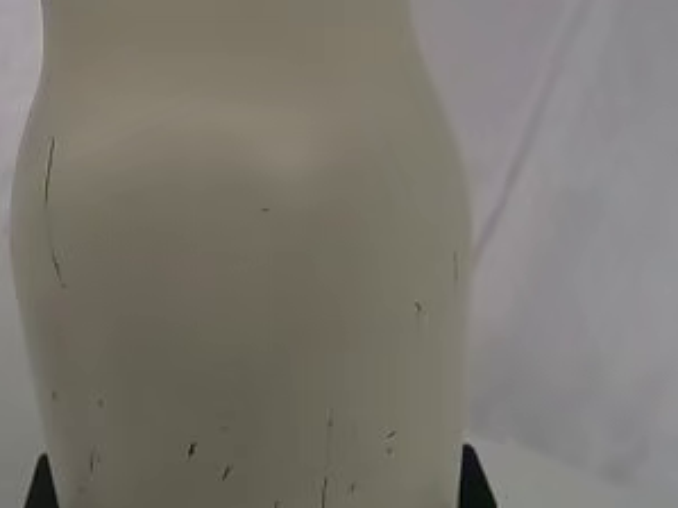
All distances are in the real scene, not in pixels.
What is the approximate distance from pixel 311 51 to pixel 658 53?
434mm

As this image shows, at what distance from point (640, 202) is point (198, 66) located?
0.456 meters

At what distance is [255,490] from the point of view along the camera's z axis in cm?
12.3

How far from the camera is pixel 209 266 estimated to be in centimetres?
10.7

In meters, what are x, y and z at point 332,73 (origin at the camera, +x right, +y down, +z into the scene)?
(-0.001, -0.022, 0.106)

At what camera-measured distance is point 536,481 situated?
0.494 m

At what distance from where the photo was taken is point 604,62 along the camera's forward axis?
502 millimetres

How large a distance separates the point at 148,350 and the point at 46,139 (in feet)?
0.098

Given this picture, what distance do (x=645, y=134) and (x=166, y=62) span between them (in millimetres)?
448

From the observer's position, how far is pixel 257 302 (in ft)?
0.361

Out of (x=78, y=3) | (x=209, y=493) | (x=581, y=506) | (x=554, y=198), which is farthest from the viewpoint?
(x=554, y=198)

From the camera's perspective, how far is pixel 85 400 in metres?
0.121

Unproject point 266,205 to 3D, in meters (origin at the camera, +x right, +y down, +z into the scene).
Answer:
(-0.009, -0.006, 0.106)

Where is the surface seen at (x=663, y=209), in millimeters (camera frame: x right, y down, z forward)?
(177, -25, 517)

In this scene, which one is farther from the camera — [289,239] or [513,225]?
[513,225]

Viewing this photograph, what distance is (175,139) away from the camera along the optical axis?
0.103 m

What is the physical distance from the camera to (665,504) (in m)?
0.506

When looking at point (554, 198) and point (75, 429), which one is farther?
point (554, 198)

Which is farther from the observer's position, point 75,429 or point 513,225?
point 513,225

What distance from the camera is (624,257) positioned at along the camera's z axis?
530 mm

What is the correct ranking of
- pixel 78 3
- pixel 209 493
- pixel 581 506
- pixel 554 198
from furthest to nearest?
1. pixel 554 198
2. pixel 581 506
3. pixel 209 493
4. pixel 78 3

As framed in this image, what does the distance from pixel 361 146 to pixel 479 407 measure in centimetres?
49.4

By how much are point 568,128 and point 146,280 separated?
1.452 ft
